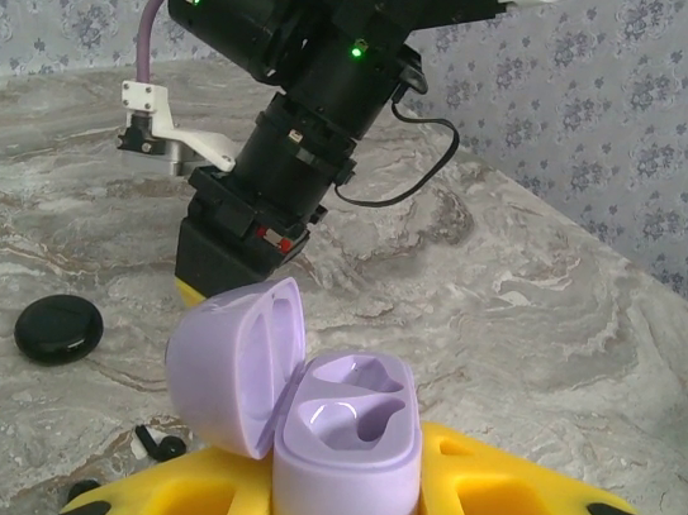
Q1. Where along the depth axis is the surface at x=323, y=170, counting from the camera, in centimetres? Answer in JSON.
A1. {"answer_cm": 28.2}

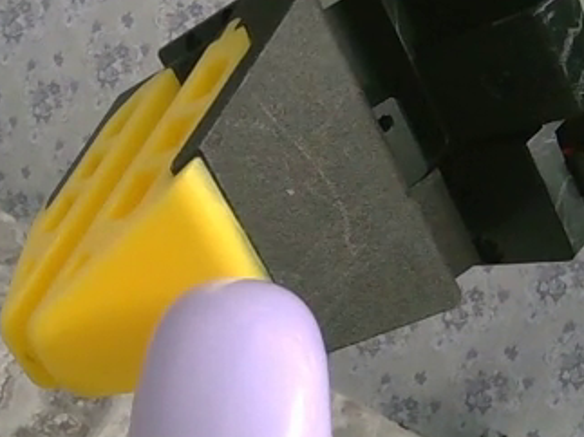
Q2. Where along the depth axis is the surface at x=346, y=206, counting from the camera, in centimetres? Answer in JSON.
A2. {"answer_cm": 11.1}

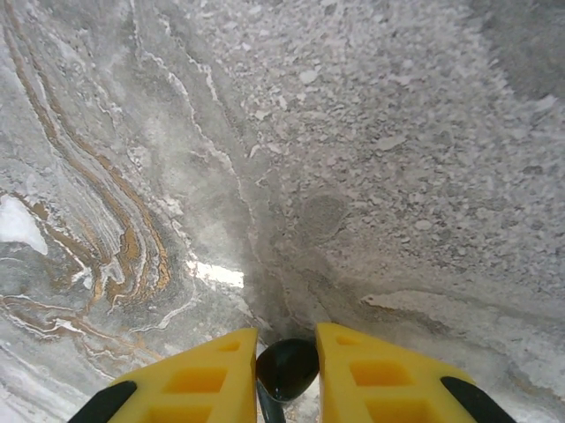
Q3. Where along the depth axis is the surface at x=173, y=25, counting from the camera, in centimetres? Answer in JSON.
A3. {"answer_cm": 7.9}

